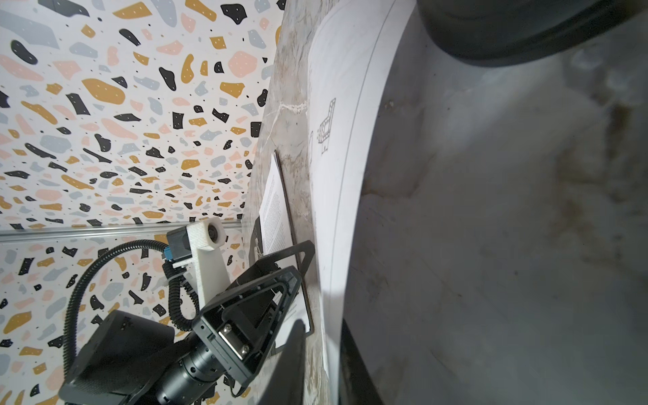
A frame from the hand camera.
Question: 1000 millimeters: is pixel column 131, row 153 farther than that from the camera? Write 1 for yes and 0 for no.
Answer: 0

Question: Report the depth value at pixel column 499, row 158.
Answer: 99 millimeters

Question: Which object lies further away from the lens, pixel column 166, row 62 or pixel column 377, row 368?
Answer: pixel column 166, row 62

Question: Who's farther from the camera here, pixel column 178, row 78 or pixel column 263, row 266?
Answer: pixel column 178, row 78

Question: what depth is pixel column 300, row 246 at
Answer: 278 millimeters

